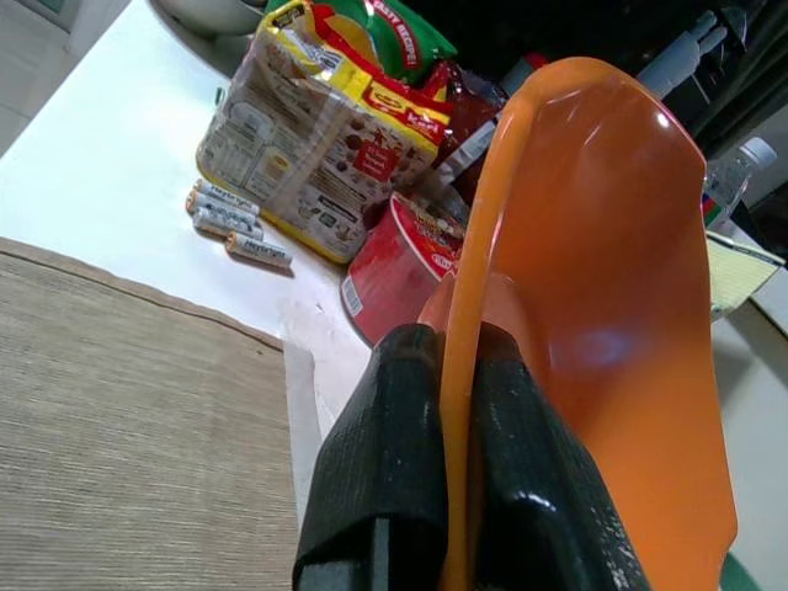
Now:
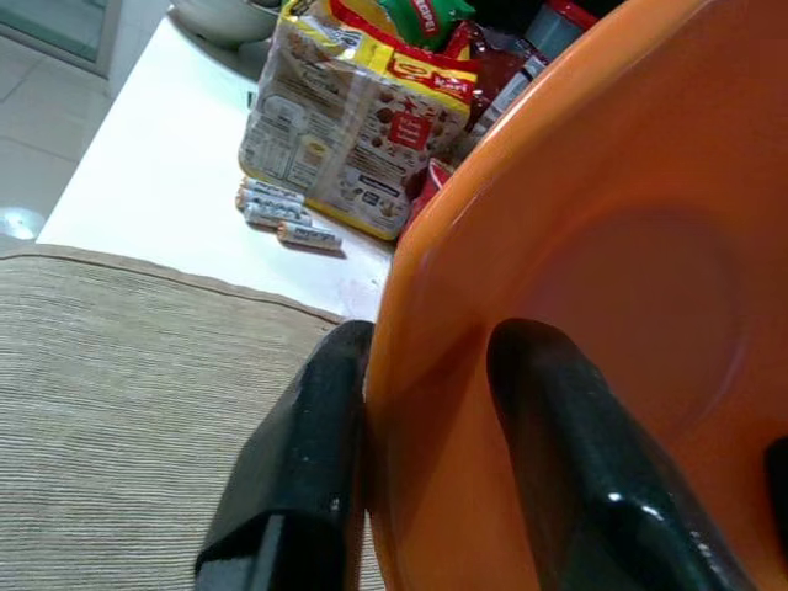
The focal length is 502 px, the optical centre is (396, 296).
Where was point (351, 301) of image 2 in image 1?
[292, 323]
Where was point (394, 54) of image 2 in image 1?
[372, 83]
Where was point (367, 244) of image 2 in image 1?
[317, 265]
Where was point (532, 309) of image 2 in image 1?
hidden
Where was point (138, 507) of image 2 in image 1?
[20, 542]
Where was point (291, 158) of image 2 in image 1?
[251, 167]
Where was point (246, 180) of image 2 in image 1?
[201, 183]
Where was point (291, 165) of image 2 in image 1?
[250, 174]
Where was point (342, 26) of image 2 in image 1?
[324, 46]
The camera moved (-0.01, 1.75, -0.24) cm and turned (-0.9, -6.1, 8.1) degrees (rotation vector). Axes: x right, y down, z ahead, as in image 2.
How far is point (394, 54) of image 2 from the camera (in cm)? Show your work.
Same point in image 1: (372, 83)
Lens distortion: small
Corrected for the turn = (372, 83) rotated by (0.9, 6.1, -8.1) degrees = (395, 76)
Shift in y = 76 - 54 = 22 px
Pixels from centre = 76 - 296 = -220 px
Depth = (focal length × move down - pixels from centre × move ahead) / shift = (502 × 1.75 - (-220) × (-0.24)) / 22 = (878.5 - 52.8) / 22 = 825.7 / 22 = 37.5 cm
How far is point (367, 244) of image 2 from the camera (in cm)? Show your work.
Same point in image 1: (317, 265)
Lens distortion: small
Corrected for the turn = (317, 265) rotated by (0.9, 6.1, -8.1) degrees = (367, 265)
Shift in y = 265 - 244 = 21 px
Pixels from centre = 265 - 296 = -31 px
Depth = (focal length × move down - pixels from centre × move ahead) / shift = (502 × 1.75 - (-31) × (-0.24)) / 21 = (878.5 - 7.44) / 21 = 871.06 / 21 = 41.5 cm
